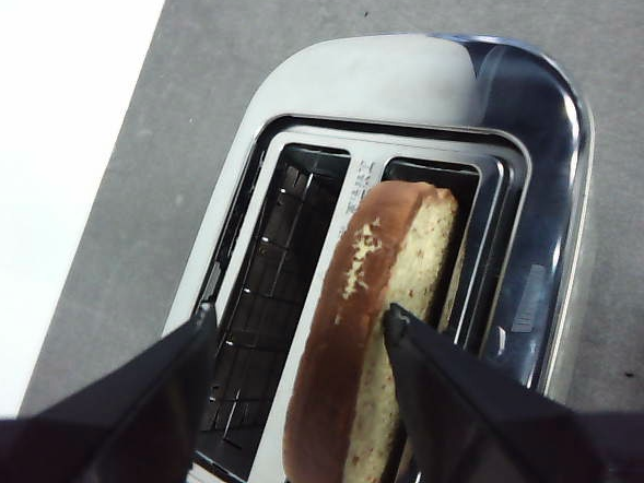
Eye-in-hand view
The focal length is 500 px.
Prompt: The toaster at column 513, row 90 right of the gripper? Answer yes or no.
Response: Yes.

Prompt: Moving forward 20 cm along where it's aimed, does the hand stay short of the toaster at column 513, row 90? Answer yes or no.
Response: No.

Prompt: Teleop check: in the wrist view, should I jog up or down to line up with the toaster at column 513, row 90, and how far? No need to be exact.
Response: Up: 5 cm.

